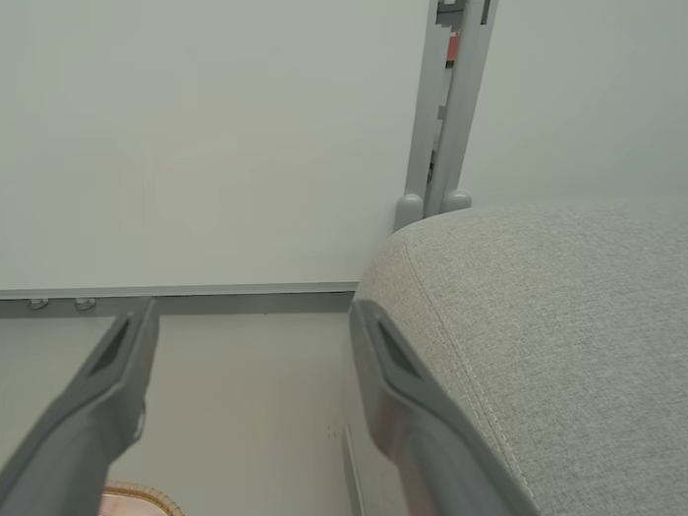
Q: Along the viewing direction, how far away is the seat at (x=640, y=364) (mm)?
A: 305 mm
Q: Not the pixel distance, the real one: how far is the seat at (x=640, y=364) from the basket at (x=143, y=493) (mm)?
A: 383 mm
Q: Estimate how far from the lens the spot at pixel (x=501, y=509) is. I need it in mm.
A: 67 mm
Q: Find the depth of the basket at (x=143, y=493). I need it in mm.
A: 399 mm
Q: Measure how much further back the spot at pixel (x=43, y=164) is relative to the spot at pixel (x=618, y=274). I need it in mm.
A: 265 mm
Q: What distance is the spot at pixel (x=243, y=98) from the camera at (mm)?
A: 646 mm
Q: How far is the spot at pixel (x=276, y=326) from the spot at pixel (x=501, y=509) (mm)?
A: 781 mm
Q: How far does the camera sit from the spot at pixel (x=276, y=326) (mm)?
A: 831 mm
